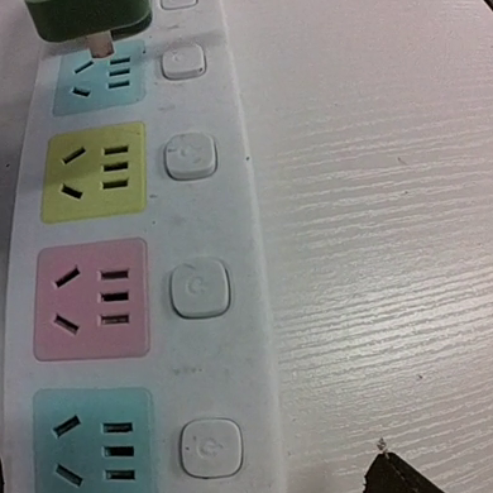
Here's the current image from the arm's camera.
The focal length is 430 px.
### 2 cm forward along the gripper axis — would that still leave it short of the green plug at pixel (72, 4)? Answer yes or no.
Yes.

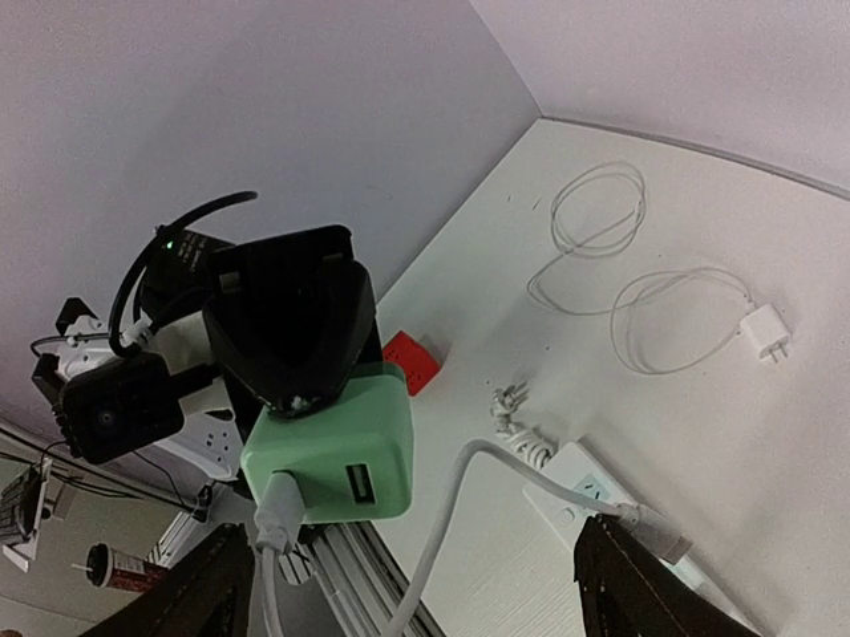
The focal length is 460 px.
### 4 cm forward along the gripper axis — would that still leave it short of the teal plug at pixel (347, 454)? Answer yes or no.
No.

